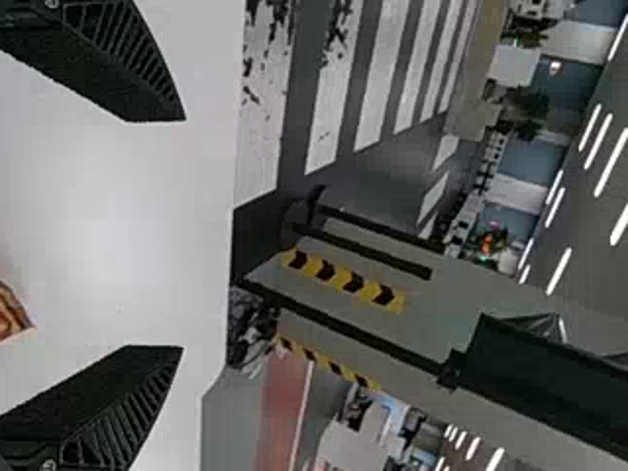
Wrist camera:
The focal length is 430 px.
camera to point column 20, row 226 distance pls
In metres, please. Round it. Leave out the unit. 0.4
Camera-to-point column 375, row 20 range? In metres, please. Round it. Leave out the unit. 2.7
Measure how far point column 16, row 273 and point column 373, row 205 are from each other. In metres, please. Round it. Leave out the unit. 3.9
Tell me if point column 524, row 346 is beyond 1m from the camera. yes
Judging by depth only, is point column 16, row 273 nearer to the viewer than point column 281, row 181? yes
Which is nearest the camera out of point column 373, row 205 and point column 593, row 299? point column 373, row 205
